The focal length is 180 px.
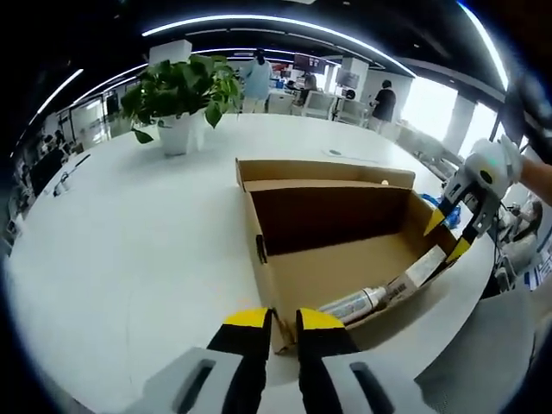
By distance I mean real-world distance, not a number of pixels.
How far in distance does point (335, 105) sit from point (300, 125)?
2582 millimetres

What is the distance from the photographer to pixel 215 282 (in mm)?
204

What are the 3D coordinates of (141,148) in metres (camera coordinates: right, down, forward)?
(-0.531, -0.283, 0.471)

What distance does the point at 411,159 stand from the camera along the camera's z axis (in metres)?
0.781

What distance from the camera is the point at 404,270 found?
0.813 ft

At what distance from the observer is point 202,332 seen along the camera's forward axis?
0.516ft

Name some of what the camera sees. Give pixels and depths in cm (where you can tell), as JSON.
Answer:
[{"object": "potted plant", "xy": [181, 99], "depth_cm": 29.0}, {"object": "long white carton", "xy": [421, 267], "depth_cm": 17.8}, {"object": "white table", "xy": [121, 250]}, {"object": "silver tube", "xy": [352, 304], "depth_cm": 17.5}, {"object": "blue soft packet", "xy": [429, 201]}, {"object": "brown shoe box", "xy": [328, 220], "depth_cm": 25.6}]

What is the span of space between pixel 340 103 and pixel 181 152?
10.220 feet

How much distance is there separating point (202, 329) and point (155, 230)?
179 mm

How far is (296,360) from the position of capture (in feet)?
0.497

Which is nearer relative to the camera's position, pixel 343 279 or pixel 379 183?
pixel 343 279

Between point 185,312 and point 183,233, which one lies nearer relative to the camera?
point 185,312

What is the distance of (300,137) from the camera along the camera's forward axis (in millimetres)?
627

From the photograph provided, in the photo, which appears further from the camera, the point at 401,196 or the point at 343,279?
the point at 401,196

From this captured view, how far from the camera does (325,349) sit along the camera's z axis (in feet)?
0.205

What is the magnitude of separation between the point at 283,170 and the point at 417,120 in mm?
5035

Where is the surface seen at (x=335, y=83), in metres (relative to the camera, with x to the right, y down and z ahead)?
(0.987, -2.731, 2.604)

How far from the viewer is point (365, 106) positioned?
2433 mm
